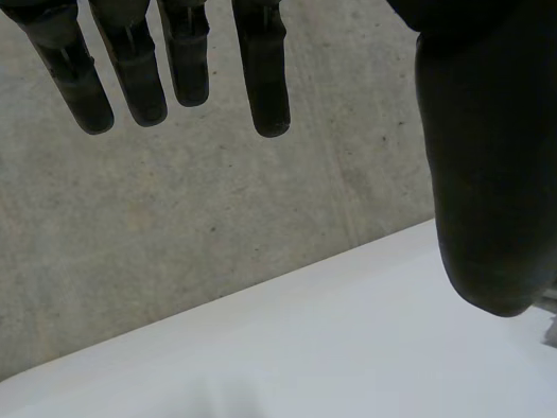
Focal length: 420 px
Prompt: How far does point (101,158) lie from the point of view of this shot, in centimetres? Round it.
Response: around 57 cm

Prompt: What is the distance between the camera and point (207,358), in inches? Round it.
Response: around 16 in

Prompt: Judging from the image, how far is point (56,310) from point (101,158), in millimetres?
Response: around 216 mm

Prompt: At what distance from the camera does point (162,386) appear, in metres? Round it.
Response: around 0.37 m

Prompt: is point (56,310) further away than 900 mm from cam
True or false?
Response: false

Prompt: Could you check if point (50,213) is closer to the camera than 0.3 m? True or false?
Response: false

